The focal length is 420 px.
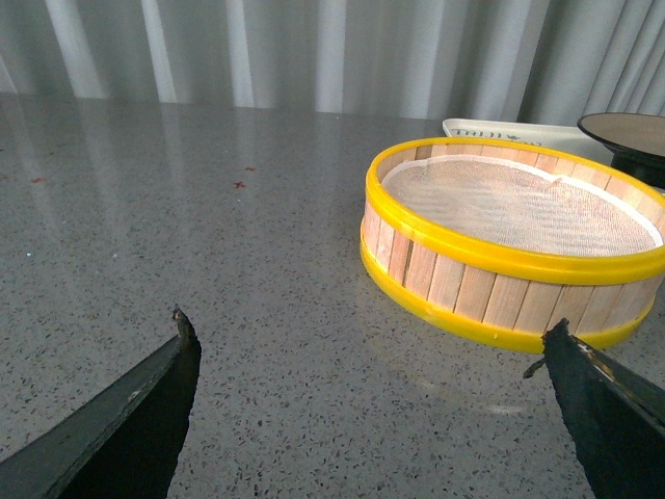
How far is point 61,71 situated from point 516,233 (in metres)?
0.812

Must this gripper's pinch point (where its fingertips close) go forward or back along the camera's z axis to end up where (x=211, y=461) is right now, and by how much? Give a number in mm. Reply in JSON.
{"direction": "forward", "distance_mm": 79}

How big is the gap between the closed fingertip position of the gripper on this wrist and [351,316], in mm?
167

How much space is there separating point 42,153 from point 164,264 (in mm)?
329

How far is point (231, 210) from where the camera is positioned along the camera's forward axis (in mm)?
390

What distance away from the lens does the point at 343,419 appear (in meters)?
0.202

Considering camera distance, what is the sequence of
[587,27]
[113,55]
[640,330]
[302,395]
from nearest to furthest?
1. [302,395]
2. [640,330]
3. [587,27]
4. [113,55]

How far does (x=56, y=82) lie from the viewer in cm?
74.8

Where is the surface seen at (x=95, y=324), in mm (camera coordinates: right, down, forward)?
(-144, 42, 250)

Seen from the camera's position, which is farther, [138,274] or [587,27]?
[587,27]

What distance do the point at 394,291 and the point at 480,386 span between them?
0.268 feet

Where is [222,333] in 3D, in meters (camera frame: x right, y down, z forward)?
(-0.065, 0.046, 0.249)

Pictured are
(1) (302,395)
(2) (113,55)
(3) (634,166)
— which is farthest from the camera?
(2) (113,55)

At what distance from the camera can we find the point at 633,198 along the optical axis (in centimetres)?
32.3

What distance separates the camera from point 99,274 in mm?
293

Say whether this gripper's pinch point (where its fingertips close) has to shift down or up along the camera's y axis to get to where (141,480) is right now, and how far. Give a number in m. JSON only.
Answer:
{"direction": "down", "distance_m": 0.020}

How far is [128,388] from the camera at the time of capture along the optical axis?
0.247 ft

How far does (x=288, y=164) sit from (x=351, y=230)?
6.86 inches

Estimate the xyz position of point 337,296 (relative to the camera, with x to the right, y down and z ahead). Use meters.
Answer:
(0.004, 0.028, 0.284)

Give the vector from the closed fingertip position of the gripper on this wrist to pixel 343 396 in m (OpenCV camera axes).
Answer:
(-0.003, 0.051, 0.111)

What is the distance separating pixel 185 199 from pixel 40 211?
0.417 feet

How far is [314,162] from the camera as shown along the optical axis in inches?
20.20

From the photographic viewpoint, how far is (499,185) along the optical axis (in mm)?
390

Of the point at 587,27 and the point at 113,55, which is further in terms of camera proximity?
the point at 113,55

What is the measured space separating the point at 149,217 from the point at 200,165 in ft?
0.454

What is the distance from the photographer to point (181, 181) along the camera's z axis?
17.56 inches

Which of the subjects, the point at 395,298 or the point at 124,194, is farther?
the point at 124,194
